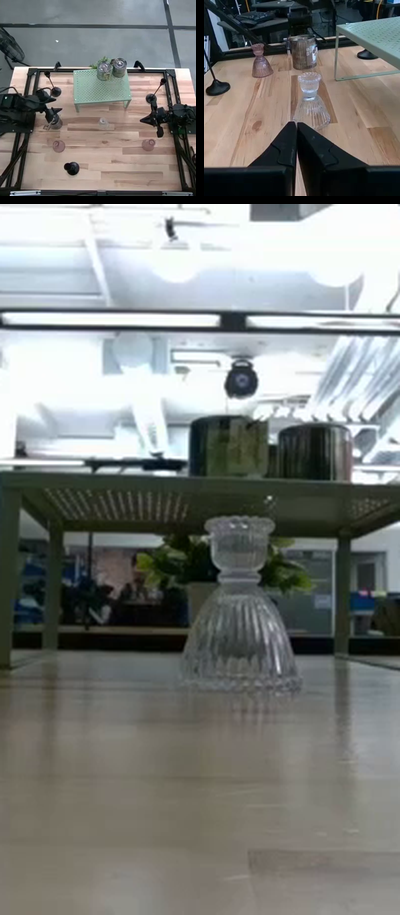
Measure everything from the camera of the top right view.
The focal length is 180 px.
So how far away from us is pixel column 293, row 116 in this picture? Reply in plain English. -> The camera sees pixel column 293, row 116 at a depth of 36.5 cm.
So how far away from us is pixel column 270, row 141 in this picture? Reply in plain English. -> The camera sees pixel column 270, row 141 at a depth of 30.8 cm.
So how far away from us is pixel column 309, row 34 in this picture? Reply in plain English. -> The camera sees pixel column 309, row 34 at a depth of 55.4 cm.
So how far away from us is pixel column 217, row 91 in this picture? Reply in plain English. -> The camera sees pixel column 217, row 91 at a depth of 46.8 cm.
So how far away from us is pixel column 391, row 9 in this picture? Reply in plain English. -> The camera sees pixel column 391, row 9 at a depth of 245.1 cm.
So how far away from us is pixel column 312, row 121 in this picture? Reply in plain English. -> The camera sees pixel column 312, row 121 at a depth of 33.7 cm.
